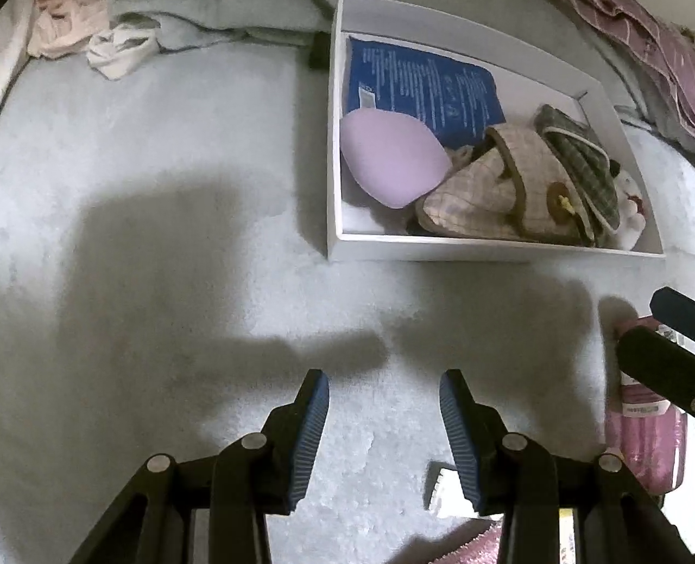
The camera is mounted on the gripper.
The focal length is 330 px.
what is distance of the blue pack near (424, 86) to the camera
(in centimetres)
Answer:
20.1cm.
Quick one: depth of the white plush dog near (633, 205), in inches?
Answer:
6.4in.
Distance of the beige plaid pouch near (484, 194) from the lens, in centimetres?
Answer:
14.5cm.
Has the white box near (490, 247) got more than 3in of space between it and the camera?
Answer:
Yes.
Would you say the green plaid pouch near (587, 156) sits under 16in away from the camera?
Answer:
Yes.
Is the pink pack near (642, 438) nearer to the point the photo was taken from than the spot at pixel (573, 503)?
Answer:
No.
